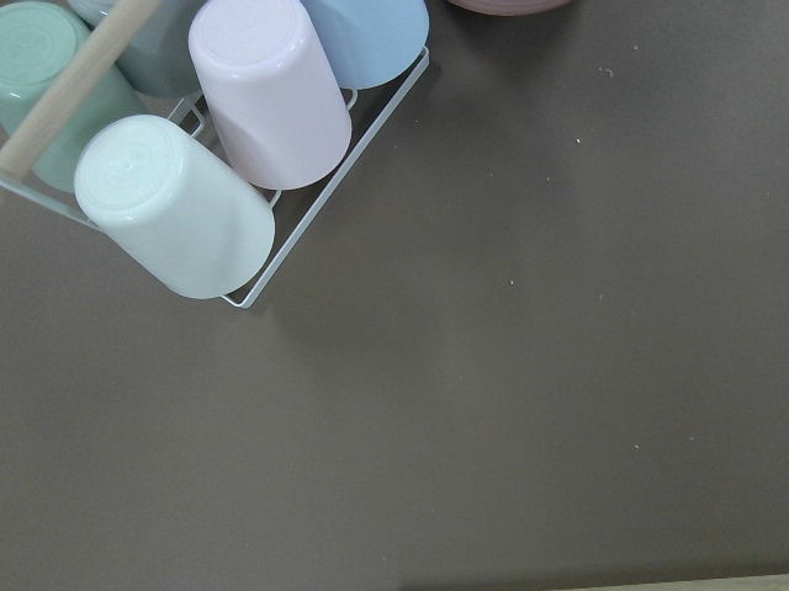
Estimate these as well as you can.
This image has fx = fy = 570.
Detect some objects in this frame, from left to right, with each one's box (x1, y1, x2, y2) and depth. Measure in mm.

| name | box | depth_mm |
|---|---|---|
| white wire cup rack | [0, 0, 430, 309] | 258 |
| green cup | [0, 1, 145, 192] | 272 |
| gray cup | [68, 0, 205, 97] | 314 |
| white cup | [75, 116, 274, 299] | 255 |
| white cup | [189, 0, 351, 190] | 279 |
| light blue cup | [302, 0, 429, 90] | 303 |

